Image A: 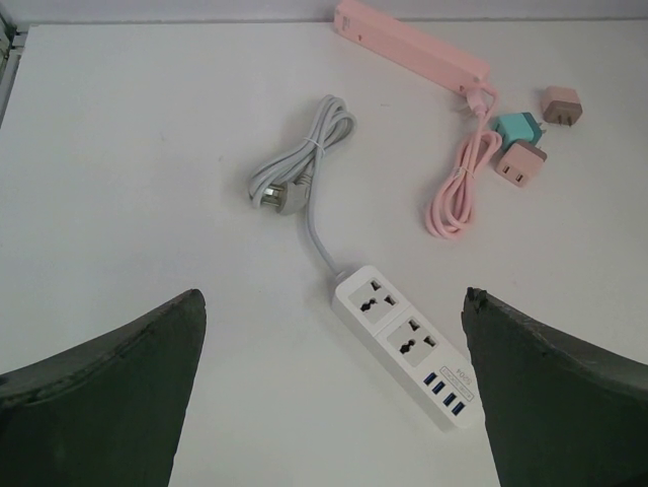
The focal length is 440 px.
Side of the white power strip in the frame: right.
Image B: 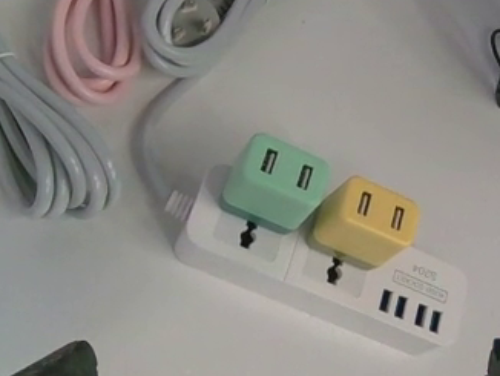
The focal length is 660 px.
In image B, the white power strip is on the right.
